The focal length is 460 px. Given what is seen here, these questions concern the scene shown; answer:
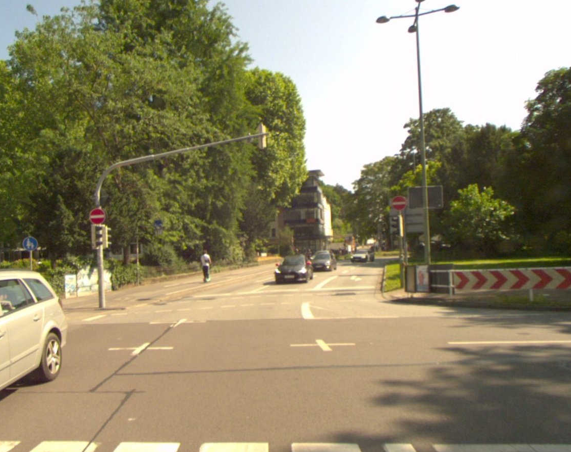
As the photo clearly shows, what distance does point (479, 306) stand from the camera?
13.4m

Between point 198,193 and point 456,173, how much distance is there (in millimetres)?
27600

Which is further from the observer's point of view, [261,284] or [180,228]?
[180,228]

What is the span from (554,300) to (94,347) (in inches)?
463

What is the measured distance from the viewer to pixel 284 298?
17774mm

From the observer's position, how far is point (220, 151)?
36201 millimetres

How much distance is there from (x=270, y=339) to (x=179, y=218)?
84.4ft

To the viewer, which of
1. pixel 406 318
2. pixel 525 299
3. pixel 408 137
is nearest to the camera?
pixel 406 318

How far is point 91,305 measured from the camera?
17710 millimetres

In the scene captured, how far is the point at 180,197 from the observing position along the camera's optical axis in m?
32.3

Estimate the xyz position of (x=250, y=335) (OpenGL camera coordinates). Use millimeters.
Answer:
(-780, -2236, -9308)

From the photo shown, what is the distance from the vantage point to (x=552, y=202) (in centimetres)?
2290

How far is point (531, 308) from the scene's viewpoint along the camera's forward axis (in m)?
12.6

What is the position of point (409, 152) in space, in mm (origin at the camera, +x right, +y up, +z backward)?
(16134, 9804, -67617)

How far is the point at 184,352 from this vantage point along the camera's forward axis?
7.95 meters

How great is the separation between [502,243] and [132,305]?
128 feet

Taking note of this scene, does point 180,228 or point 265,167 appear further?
point 265,167

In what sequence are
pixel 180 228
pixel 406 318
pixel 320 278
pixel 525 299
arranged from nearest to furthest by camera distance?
pixel 406 318 → pixel 525 299 → pixel 320 278 → pixel 180 228

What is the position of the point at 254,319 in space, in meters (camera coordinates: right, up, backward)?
(-0.92, -2.45, -12.07)

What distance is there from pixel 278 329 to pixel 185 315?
5.09m

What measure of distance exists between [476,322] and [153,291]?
53.8 ft

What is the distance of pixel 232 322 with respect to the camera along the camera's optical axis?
1204 centimetres

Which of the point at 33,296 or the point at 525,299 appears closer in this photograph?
the point at 33,296
